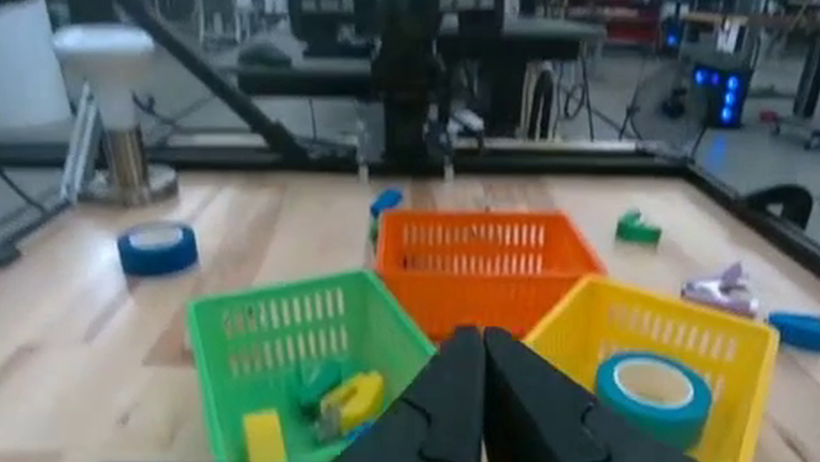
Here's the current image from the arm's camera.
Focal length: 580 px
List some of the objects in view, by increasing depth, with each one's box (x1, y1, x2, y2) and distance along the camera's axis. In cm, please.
1. yellow toy: [317, 371, 383, 441]; 31.5 cm
2. blue tape roll: [595, 351, 711, 451]; 32.4 cm
3. teal toy: [298, 359, 344, 419]; 33.4 cm
4. blue tape roll: [118, 221, 198, 276]; 48.0 cm
5. orange plastic basket: [376, 210, 604, 341]; 48.4 cm
6. blue block: [369, 189, 403, 219]; 60.3 cm

